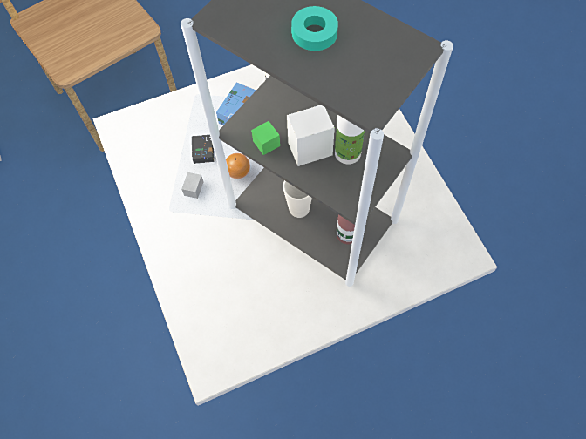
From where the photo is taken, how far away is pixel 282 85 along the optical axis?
1.233 meters

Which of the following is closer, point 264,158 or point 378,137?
point 378,137

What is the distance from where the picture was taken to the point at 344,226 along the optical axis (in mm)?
1329

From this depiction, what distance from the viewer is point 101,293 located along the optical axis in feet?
7.773

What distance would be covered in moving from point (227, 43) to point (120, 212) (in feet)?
5.722

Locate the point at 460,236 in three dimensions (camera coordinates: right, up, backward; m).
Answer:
(0.397, -0.040, -1.417)

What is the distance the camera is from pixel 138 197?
1481 mm

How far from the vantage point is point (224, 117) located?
1.522m

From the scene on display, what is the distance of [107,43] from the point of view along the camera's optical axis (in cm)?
230.4

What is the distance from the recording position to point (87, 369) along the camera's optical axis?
7.364 ft

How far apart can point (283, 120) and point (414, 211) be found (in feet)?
1.432

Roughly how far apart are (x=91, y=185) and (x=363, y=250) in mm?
1556

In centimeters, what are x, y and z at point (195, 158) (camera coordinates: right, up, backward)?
(-23.7, 14.8, -149.7)

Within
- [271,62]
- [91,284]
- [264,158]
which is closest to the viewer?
[271,62]

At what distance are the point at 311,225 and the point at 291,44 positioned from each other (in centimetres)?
60.2

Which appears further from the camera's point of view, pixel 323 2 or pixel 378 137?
pixel 323 2

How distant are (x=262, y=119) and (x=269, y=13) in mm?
302

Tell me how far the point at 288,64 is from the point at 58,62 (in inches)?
65.79

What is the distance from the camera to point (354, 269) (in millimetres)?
1273

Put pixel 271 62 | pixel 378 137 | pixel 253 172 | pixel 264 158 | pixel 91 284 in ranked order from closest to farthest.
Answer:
pixel 378 137 → pixel 271 62 → pixel 264 158 → pixel 253 172 → pixel 91 284

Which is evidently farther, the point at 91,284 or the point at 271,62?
the point at 91,284

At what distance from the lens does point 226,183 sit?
4.411ft

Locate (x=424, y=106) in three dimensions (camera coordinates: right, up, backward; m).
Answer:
(0.223, 0.192, -1.020)
